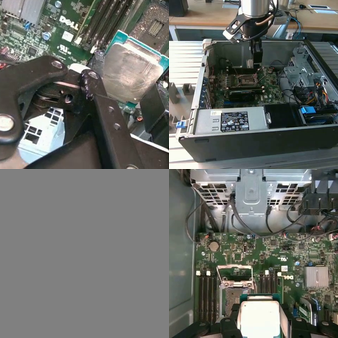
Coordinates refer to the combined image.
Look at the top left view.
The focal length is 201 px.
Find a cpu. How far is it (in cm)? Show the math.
Pixel: (131, 70)
Endpoints: (104, 57), (152, 84)
Size in pixels = √((152 − 104)² + (84 − 57)²) = 55 px
Real size ≈ 4.1 cm
Distance from the camera = focal length × real size / size in pixels = 201 × 4.1 / 55 = 15.0 cm
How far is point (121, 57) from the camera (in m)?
0.14
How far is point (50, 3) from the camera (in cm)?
24.4
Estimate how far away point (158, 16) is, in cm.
24.8
